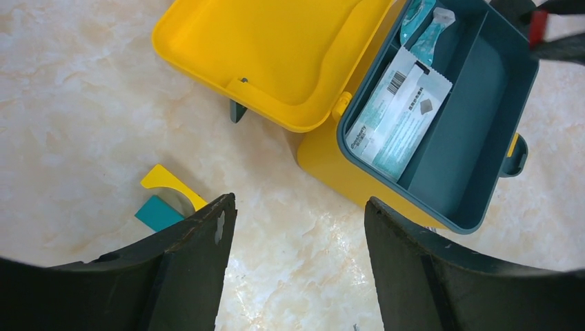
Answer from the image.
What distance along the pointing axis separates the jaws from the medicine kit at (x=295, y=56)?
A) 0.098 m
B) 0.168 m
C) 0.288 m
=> B)
